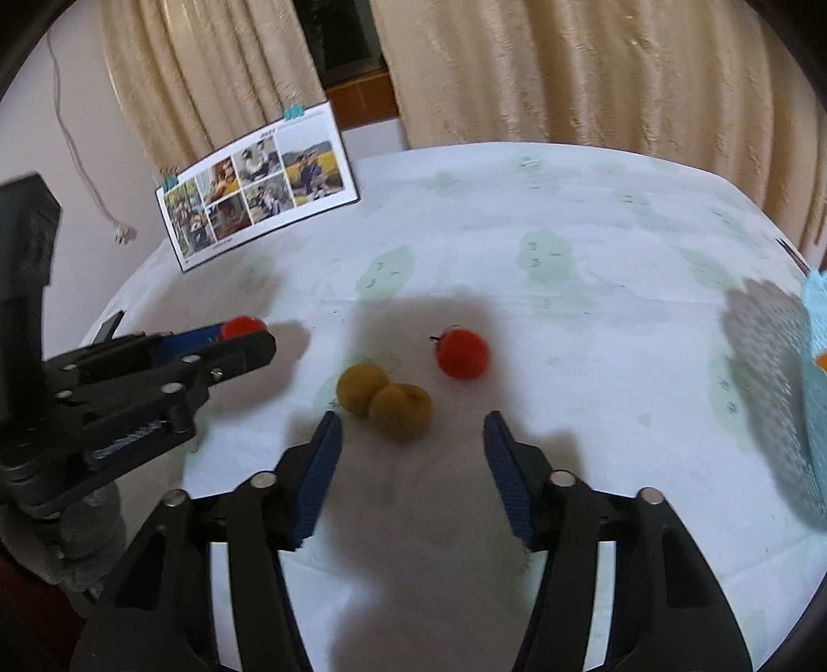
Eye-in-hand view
Quick one: is the smaller red fruit under 60 millimetres wide? Answer: yes
Compute the depth of the smaller red fruit in camera coordinates. Report lengths in mm. Answer in a sentence. Answer: It's roughly 153 millimetres from the lens.
